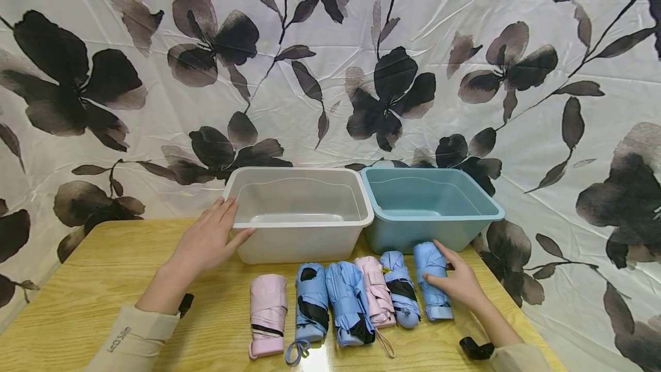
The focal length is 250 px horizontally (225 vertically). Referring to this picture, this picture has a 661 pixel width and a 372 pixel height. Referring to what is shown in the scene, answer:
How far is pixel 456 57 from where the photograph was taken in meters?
0.55

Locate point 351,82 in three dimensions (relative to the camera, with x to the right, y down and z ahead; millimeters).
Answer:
(27, -249, 550)

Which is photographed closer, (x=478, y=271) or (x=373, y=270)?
(x=373, y=270)

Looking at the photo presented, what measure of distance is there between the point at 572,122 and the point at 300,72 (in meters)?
0.52

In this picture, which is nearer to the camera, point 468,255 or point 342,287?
point 342,287

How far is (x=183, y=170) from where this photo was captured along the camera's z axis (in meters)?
0.61

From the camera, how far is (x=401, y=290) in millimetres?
531

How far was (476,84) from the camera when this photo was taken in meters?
0.58

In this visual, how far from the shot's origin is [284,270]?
59.2cm

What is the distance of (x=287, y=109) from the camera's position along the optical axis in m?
0.56

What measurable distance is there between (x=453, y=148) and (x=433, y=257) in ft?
1.12

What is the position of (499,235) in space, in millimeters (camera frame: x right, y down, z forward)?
(398, 139, 625)

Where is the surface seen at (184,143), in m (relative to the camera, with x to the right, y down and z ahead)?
(-0.352, -0.104, 0.573)

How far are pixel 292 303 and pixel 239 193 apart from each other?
0.32 metres

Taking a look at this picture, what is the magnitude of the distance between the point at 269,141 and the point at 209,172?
181 millimetres

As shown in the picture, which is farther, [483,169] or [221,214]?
[483,169]

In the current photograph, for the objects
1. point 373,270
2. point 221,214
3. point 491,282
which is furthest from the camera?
point 491,282

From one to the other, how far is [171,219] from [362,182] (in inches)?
21.28

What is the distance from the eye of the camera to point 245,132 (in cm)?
58.0

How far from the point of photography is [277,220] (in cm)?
72.0

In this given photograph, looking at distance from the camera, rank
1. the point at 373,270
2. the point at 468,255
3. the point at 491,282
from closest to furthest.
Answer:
the point at 373,270 < the point at 491,282 < the point at 468,255

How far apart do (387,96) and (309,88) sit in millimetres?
181

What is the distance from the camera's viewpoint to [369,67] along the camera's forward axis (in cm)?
53.7
